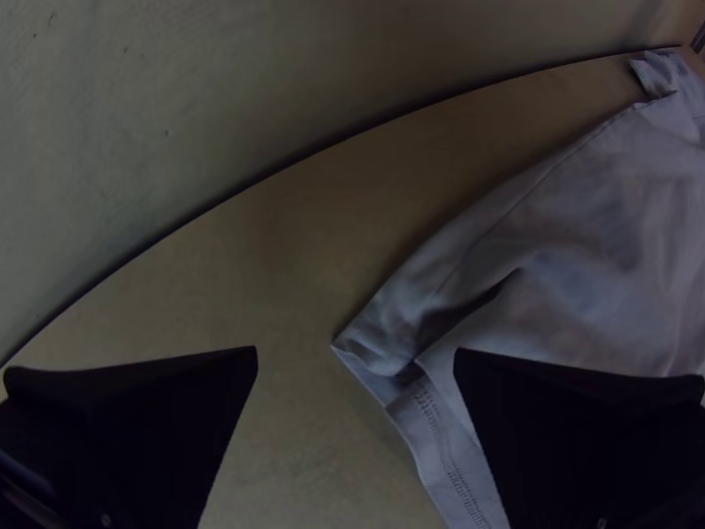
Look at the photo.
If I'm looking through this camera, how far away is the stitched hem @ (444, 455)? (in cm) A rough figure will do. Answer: 13 cm.
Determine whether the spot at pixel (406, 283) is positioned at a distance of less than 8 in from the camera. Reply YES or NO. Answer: YES.
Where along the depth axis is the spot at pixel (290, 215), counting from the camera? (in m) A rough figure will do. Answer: 0.17 m.
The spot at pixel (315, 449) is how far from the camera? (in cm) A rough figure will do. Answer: 14 cm.
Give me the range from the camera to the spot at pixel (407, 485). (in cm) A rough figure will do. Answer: 13 cm.
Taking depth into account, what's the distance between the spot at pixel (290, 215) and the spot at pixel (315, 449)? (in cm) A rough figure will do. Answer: 12 cm.
